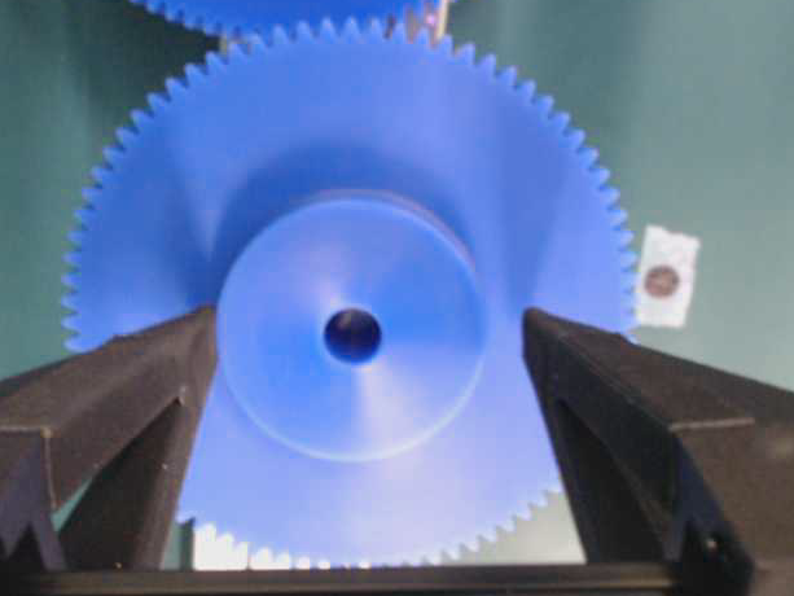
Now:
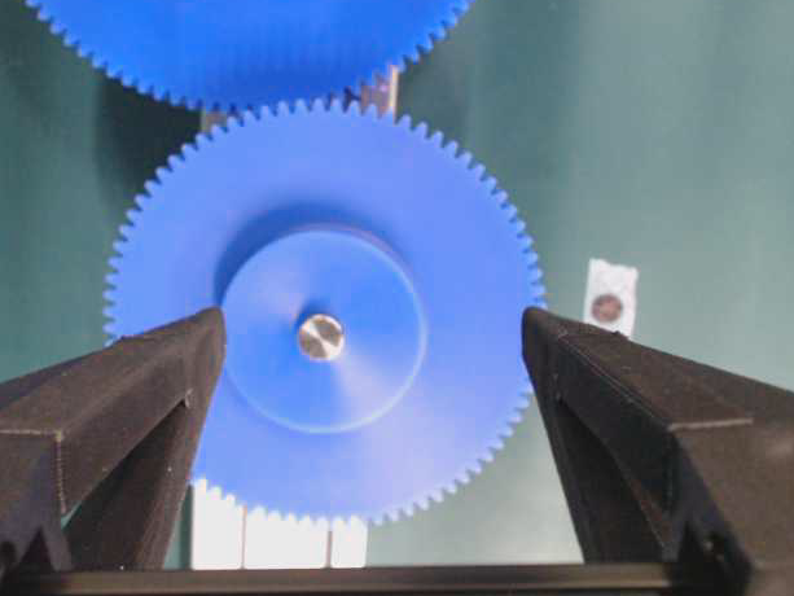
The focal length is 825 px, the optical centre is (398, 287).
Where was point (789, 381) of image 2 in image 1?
out of view
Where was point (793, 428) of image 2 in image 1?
on the gripper
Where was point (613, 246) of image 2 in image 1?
[674, 211]
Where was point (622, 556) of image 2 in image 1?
on the gripper
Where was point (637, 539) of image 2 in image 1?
on the gripper
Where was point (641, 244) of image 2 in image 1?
[707, 210]
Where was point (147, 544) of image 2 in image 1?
on the gripper
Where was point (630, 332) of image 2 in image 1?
[682, 311]
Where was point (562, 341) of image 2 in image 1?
on the gripper
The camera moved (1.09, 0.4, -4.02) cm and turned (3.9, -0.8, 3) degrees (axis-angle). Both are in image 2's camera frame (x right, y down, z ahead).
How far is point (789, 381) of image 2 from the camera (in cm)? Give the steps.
Same point in image 1: out of view, so can't triangulate
Depth by eye ≈ 31.0 cm
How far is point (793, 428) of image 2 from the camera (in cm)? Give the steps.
Same point in image 1: it moves with the camera, so can't triangulate
Depth by eye ≈ 9.7 cm
